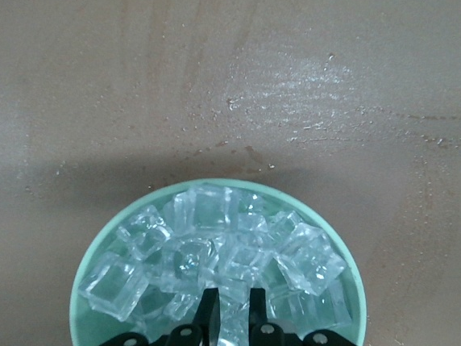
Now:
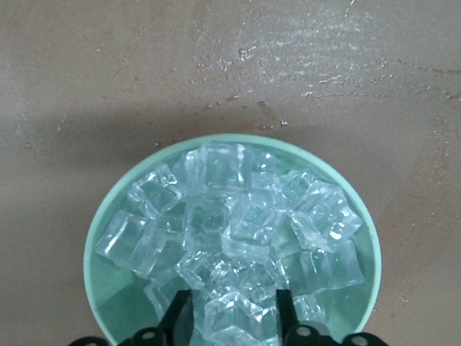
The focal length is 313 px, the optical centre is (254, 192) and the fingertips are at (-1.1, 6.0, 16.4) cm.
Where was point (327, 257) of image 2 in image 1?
[313, 299]
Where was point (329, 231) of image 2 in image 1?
[314, 274]
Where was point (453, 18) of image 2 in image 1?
[424, 71]
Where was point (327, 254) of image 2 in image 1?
[313, 296]
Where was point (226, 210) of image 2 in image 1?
[213, 251]
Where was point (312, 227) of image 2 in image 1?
[296, 269]
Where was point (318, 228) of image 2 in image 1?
[302, 271]
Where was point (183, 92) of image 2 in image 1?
[175, 138]
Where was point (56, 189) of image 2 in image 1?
[51, 231]
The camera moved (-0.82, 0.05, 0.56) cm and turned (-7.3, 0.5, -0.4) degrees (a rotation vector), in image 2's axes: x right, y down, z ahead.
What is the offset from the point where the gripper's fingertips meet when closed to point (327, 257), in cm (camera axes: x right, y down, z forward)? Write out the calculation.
In image 1: (313, 299)
Lens distortion: small
Corrected for the turn = (313, 299) rotated by (7.3, -0.5, 0.4) degrees = (308, 256)
Disparity in x = 308 - 327 = -19 px
Pixels from centre = 308 - 254 = 54 px
Depth = (focal length × move right - pixels from centre × move ahead) / disparity = (313 × (-0.82) - 54 × 0.56) / (-19) = (-256.66 - 30.24) / (-19) = -286.9 / (-19) = 15.1 cm
Right of the camera = (x - centre x) × depth / focal length = (327 - 254) × 15.1 / 313 = 3.5 cm
Down from the camera = (y - centre y) × depth / focal length = (257 - 192) × 15.1 / 313 = 3.1 cm
Offset = (right, down, depth) - fingertips = (3.5, 3.1, 15.1) - (-1.1, 6.0, 16.4) = (4.6, -2.9, -1.3) cm
Between the fingers? no
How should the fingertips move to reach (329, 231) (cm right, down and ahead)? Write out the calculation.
In image 1: (314, 274)
Lens distortion: small
Corrected for the turn = (314, 274) rotated by (7.3, -0.5, 0.4) degrees = (309, 233)
Disparity in x = 309 - 329 = -20 px
Pixels from centre = 309 - 254 = 55 px
Depth = (focal length × move right - pixels from centre × move ahead) / disparity = (313 × (-0.82) - 55 × 0.56) / (-20) = (-256.66 - 30.8) / (-20) = -287.46 / (-20) = 14.4 cm
Right of the camera = (x - centre x) × depth / focal length = (329 - 254) × 14.4 / 313 = 3.5 cm
Down from the camera = (y - centre y) × depth / focal length = (231 - 192) × 14.4 / 313 = 1.8 cm
Offset = (right, down, depth) - fingertips = (3.5, 1.8, 14.4) - (-1.1, 6.0, 16.4) = (4.6, -4.2, -2.0) cm
Between the fingers? no
